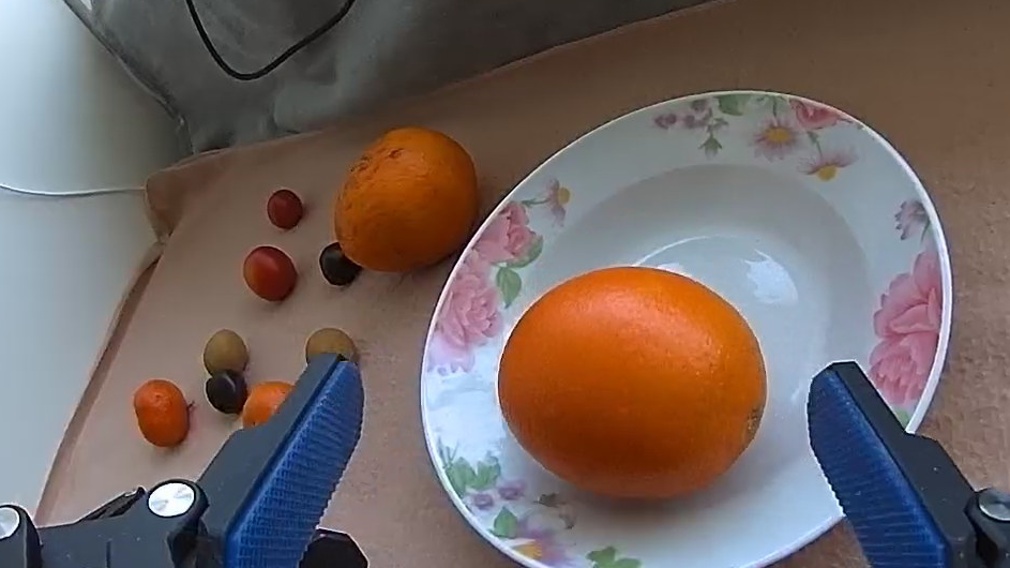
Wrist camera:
What's the depth to the flowered white plate in mm?
Answer:
Estimated at 225 mm.
Width across the large orange at x=632, y=382, please. I need it in mm.
Answer:
My estimate is 71 mm.
What's the distance from my viewpoint to the large orange at x=632, y=382 in mm?
Answer:
The camera is 152 mm from the large orange at x=632, y=382.
Estimate how far the flowered white plate at x=781, y=203 lies from the large orange at x=632, y=382 in the physical scene. I need it in mm.
Answer:
Looks like 102 mm.
